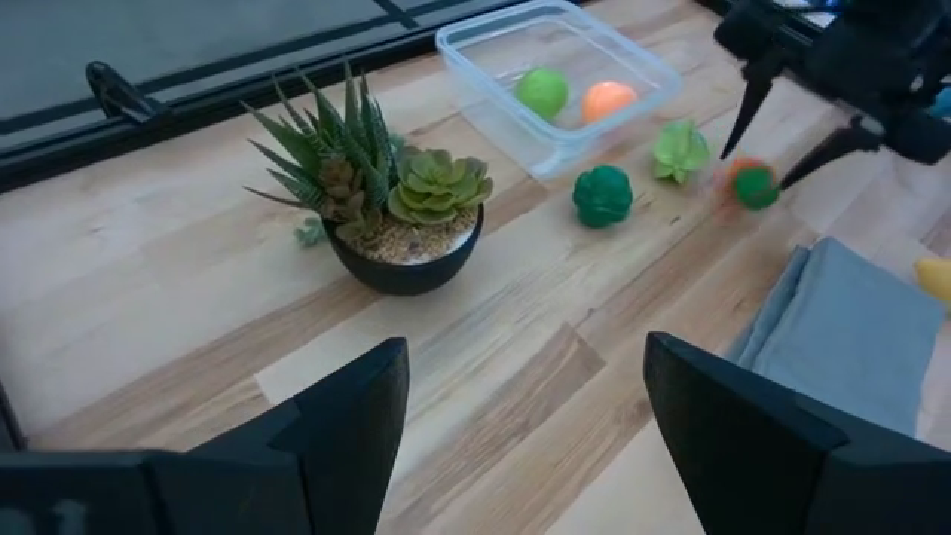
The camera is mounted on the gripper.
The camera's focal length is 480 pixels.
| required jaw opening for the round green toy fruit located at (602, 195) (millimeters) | 42 |
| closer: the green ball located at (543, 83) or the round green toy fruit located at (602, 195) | round green toy fruit |
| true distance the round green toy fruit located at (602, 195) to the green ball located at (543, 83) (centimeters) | 13.5 |
